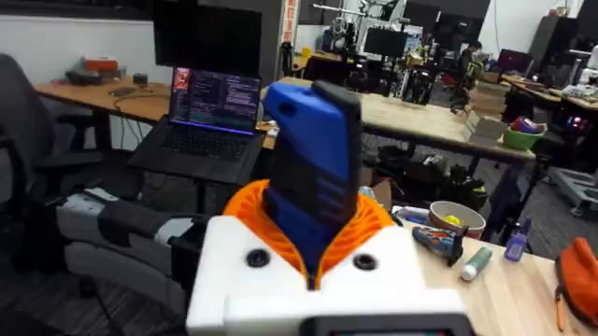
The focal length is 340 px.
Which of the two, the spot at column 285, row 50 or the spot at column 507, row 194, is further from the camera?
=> the spot at column 285, row 50
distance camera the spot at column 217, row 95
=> 112 centimetres
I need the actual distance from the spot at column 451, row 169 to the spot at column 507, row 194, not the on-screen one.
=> 47 centimetres
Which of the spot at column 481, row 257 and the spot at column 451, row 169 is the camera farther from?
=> the spot at column 451, row 169
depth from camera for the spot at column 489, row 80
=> 257 centimetres
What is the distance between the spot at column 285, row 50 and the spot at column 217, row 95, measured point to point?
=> 198 centimetres
